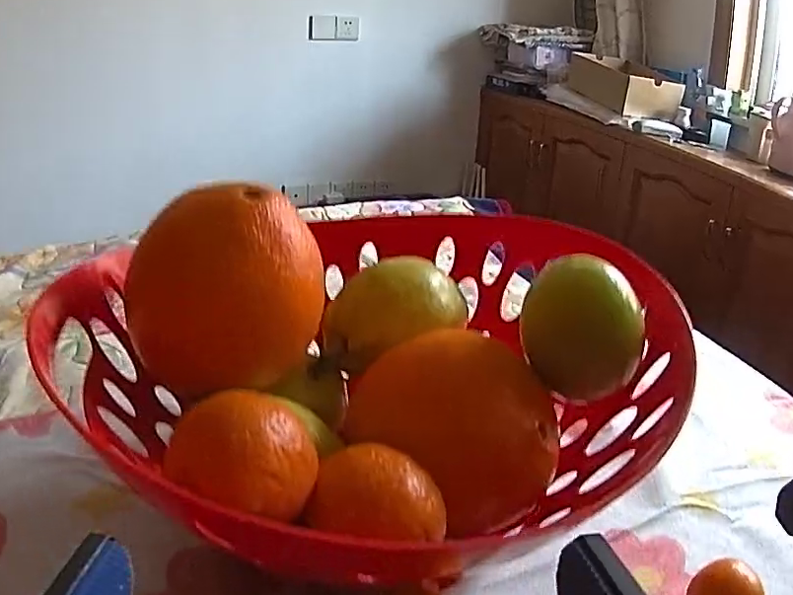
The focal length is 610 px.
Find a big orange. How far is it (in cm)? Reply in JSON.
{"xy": [225, 286], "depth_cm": 20.1}
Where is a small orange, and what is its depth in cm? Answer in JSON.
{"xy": [242, 451], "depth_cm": 16.1}
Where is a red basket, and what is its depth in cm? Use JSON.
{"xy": [482, 246], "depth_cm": 30.8}
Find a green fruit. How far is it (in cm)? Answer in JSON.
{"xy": [581, 326], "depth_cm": 20.8}
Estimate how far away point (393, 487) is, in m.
0.176
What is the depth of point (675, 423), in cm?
16.7
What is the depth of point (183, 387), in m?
0.223
